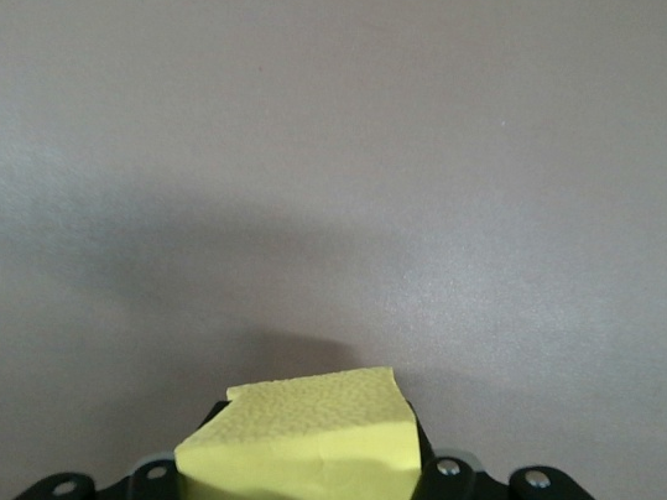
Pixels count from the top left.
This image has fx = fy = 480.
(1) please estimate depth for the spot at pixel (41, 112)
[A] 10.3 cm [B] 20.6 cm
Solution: [B] 20.6 cm
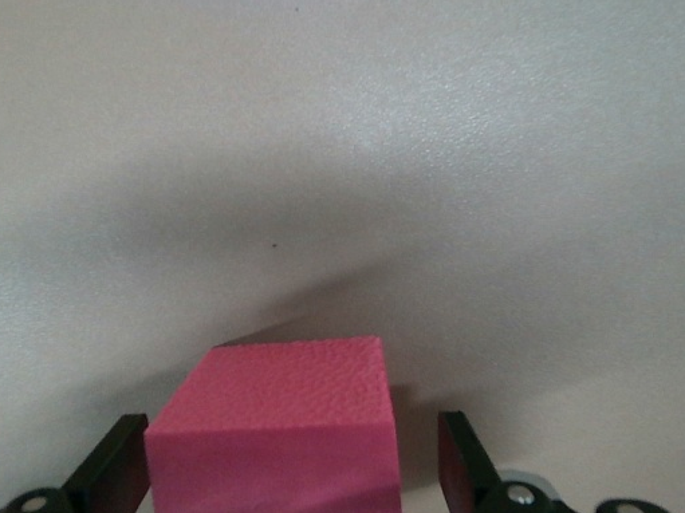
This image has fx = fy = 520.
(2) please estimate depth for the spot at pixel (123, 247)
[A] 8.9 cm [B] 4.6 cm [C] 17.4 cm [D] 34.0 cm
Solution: [C] 17.4 cm
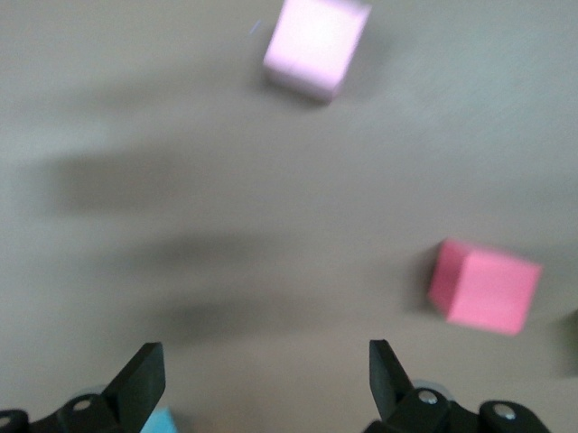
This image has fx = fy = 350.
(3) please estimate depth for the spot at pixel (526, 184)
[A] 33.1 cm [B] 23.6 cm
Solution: [A] 33.1 cm
